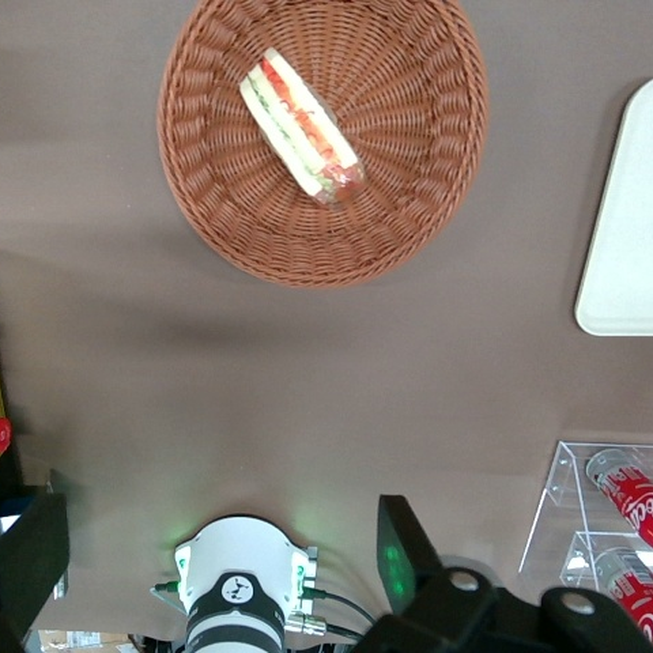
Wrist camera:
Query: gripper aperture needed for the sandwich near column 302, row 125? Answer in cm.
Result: 5.3 cm
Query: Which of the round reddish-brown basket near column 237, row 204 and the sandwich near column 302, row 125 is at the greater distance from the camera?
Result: the round reddish-brown basket
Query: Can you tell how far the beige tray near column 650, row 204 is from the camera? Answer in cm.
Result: 54.1 cm
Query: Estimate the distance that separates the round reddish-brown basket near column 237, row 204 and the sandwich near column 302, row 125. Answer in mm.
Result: 132 mm
